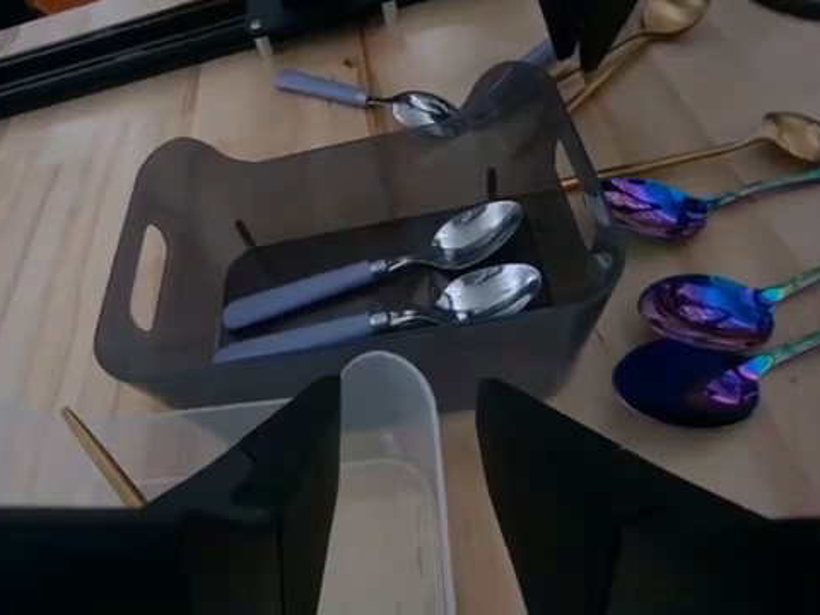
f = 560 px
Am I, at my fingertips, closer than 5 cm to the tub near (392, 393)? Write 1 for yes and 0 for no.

0

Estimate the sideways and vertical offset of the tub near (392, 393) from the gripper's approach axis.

0.2 cm to the left / 4.1 cm down

